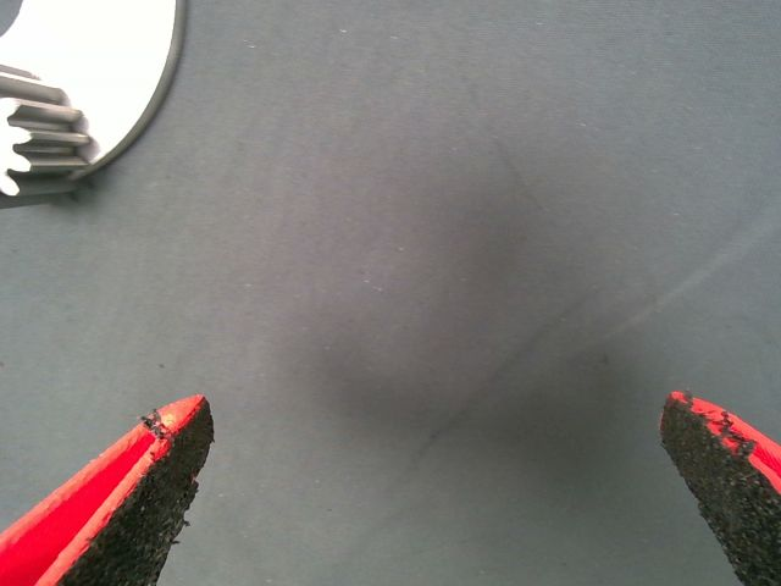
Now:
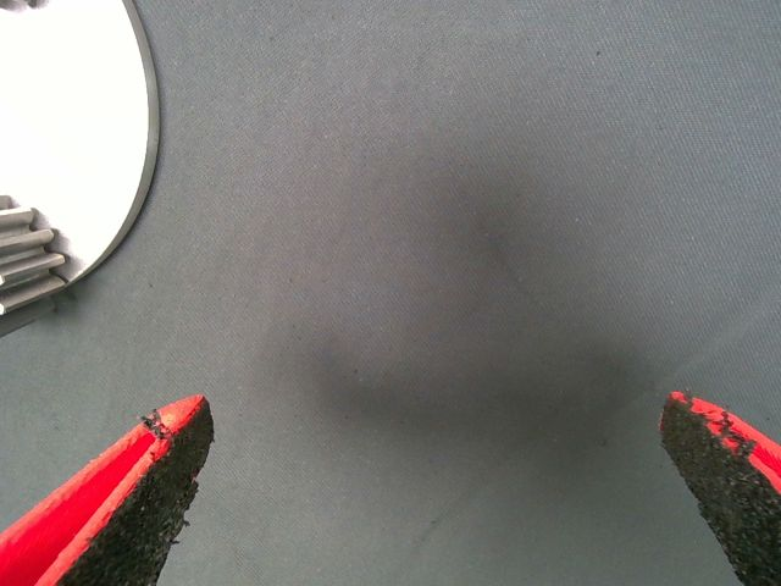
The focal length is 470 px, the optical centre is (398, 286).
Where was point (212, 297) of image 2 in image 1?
[226, 190]
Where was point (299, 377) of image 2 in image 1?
[306, 276]
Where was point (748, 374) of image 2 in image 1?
[749, 290]
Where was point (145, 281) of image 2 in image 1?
[162, 171]
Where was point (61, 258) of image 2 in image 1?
[84, 137]
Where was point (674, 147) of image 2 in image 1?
[682, 50]
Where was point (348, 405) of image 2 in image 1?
[353, 308]
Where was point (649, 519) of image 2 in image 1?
[646, 440]
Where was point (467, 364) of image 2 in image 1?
[472, 268]
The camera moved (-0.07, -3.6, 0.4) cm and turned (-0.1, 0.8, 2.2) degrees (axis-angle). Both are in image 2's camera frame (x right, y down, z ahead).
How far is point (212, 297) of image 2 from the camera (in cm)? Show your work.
In image 1: (226, 190)
Lens distortion: small
Without the rotation = (226, 190) rotated by (0.1, -0.8, -2.2) degrees = (215, 195)
Shift in y = 195 - 297 = -102 px
Pixels from centre = 195 - 286 = -91 px
Depth = (focal length * move down - pixels from centre * move ahead) / shift = (470 * (-3.6) - (-91) * 0.4) / (-102) = (-1692 - (-36.4)) / (-102) = -1655.6 / (-102) = 16.2 cm
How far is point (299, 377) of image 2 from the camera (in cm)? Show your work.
In image 1: (306, 276)
Lens distortion: small
Without the rotation = (306, 276) rotated by (0.1, -0.8, -2.2) degrees = (299, 279)
Shift in y = 279 - 377 = -98 px
Pixels from centre = 279 - 286 = -7 px
Depth = (focal length * move down - pixels from centre * move ahead) / shift = (470 * (-3.6) - (-7) * 0.4) / (-98) = (-1692 - (-2.8)) / (-98) = -1689.2 / (-98) = 17.2 cm
